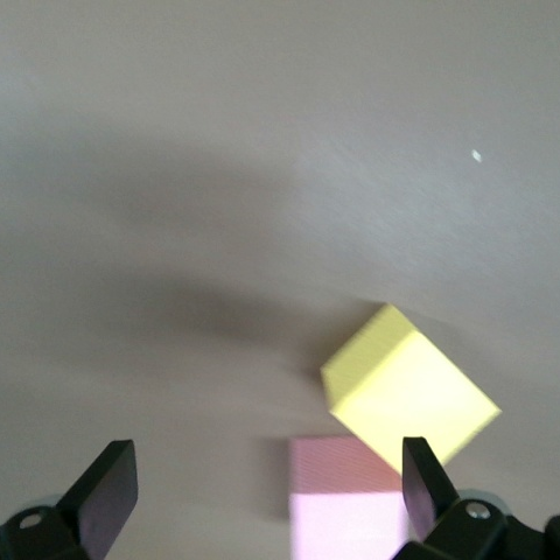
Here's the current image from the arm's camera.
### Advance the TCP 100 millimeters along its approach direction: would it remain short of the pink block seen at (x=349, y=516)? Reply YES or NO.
NO

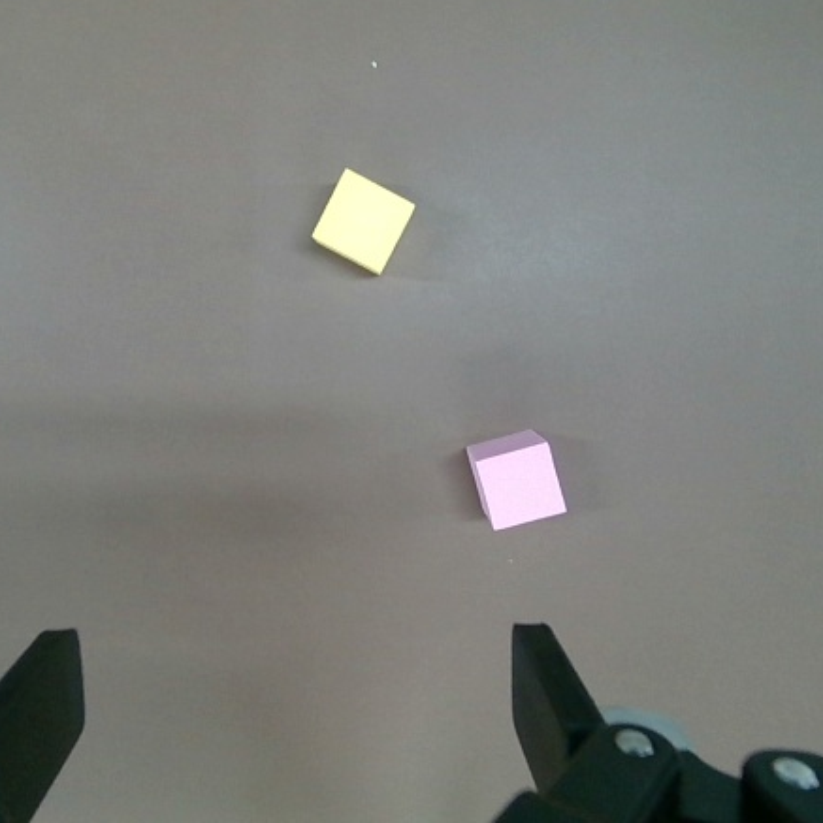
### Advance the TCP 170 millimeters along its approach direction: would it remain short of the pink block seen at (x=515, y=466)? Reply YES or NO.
YES

